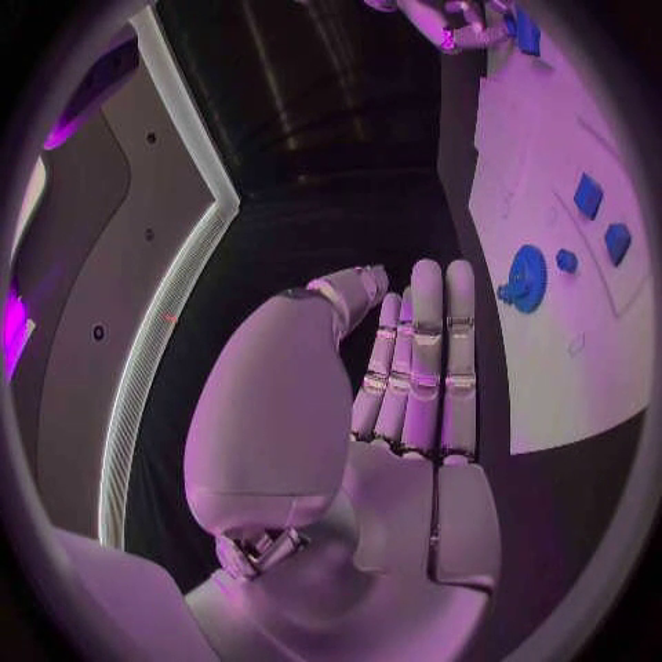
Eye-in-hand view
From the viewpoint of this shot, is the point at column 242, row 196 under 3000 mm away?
yep
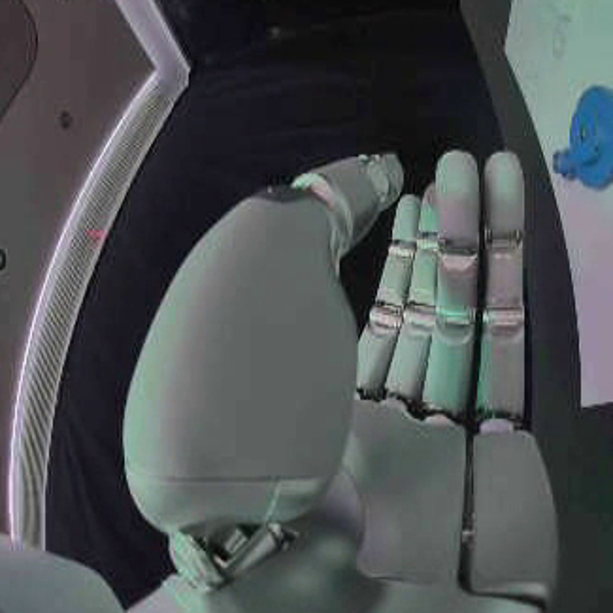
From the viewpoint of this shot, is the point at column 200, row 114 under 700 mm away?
nope
